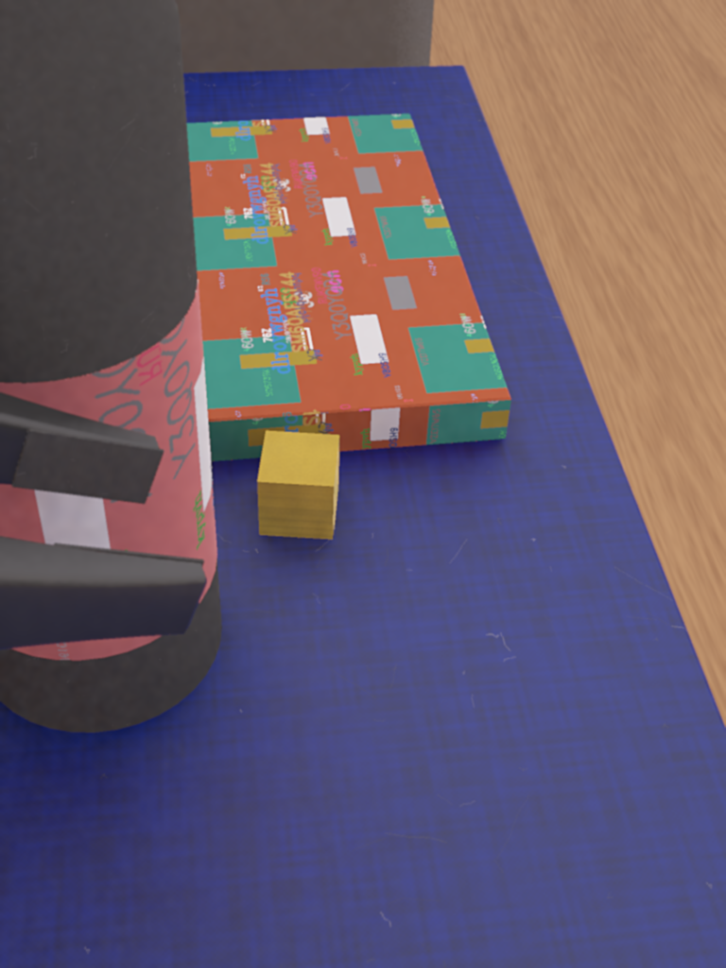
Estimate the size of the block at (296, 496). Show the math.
Real span ≈ 4.1 cm
Edge pixels: (294, 535), (301, 433)
Span in the image = √((301 − 294)² + (535 − 433)²) = 102 px
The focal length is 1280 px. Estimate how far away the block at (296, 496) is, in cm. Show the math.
Depth = focal length × real span / span in the image = 1280 × 4.1 / 102 = 51.5 cm
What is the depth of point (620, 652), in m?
0.472
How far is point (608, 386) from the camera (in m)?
1.619
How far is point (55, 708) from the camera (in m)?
0.431
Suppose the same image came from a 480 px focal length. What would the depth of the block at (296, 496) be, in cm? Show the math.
Depth = focal length × real span / span in the image = 480 × 4.1 / 102 = 19.3 cm
